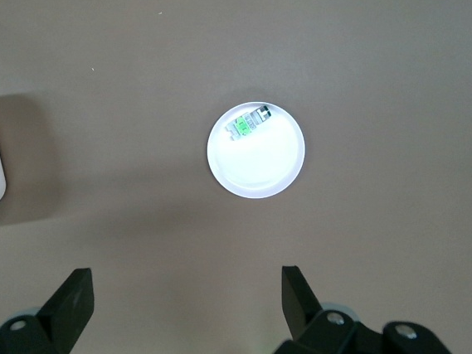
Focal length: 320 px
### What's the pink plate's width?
about 18.6 centimetres

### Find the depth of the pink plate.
about 62.7 centimetres

